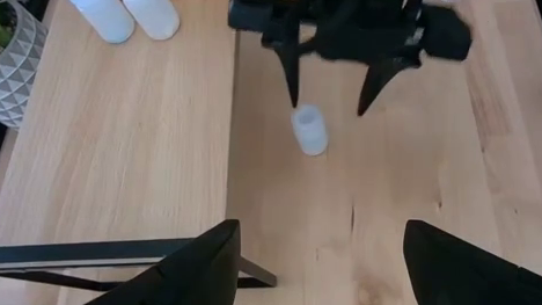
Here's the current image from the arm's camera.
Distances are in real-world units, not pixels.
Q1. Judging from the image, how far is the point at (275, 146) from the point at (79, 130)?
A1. 0.203 metres

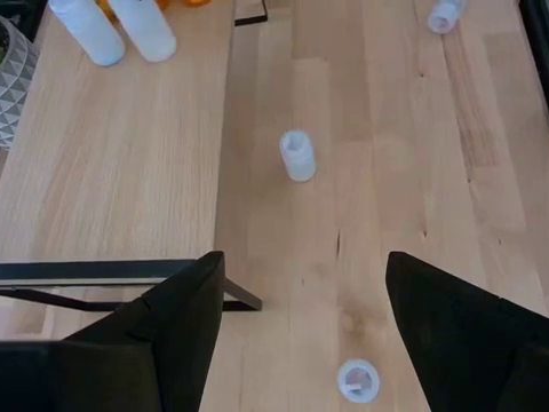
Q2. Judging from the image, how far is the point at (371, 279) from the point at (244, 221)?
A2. 0.148 metres

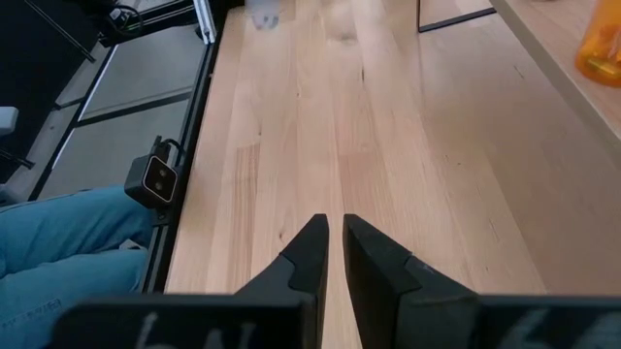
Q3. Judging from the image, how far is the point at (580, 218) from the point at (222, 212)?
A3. 0.324 metres

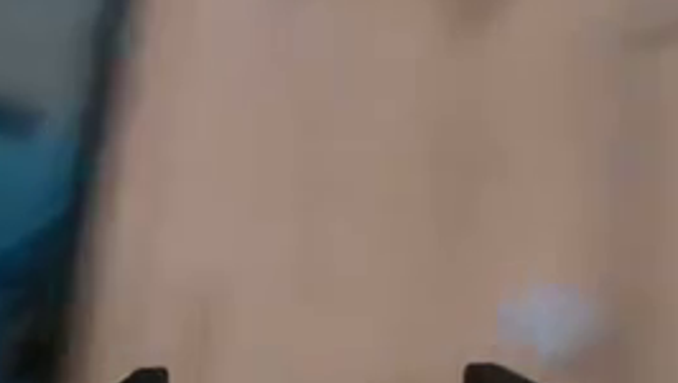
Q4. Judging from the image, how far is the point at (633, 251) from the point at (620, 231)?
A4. 0.011 metres

